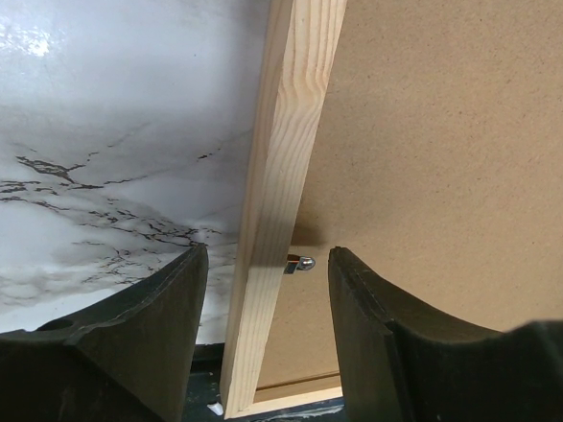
Operator: At what distance from the camera does point x=433, y=296 appear? Report lengths in inches.
Robot: Around 8.8 inches.
Operator: depth from camera for point x=370, y=21
Report lengths in inches.
Robot: Around 4.6 inches.
Operator: Point x=128, y=388 is it farther from camera than point x=170, y=320? Answer yes or no.
Robot: No.
Operator: Work out whether point x=423, y=315 or point x=350, y=93 is the more distant one.
Robot: Point x=350, y=93.
Operator: Give me the range from the camera to point x=496, y=125. Report lengths in inches.
Robot: Around 6.2 inches.
Operator: distance from point x=496, y=125 to point x=350, y=93? Report lengths in inches.
Robot: Around 2.8 inches.
